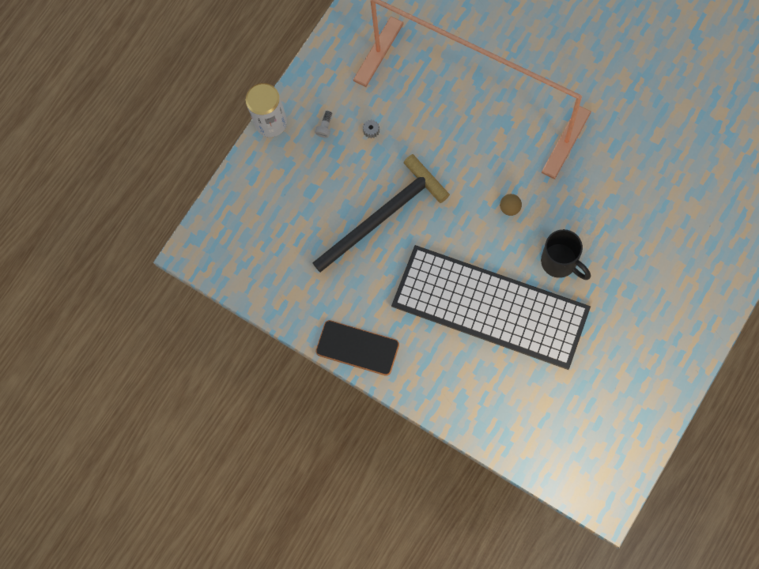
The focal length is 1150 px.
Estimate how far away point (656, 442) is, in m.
2.12
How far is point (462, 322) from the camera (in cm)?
218.7
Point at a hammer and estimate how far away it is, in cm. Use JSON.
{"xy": [386, 211], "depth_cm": 224.0}
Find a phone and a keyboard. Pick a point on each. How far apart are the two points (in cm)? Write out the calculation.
Phone: pixel (357, 348), depth ≈ 219.0 cm
Keyboard: pixel (491, 307), depth ≈ 218.8 cm
Difference in the image plane ≈ 26.7 cm
Depth difference = 219.0 − 218.8 = 0.2 cm
Total distance = √(difference in the image plane² + depth difference²) = √(26.7² + 0.2²) = 26.7 cm
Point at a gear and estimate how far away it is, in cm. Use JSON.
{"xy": [371, 126], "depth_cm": 230.0}
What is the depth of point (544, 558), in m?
2.87
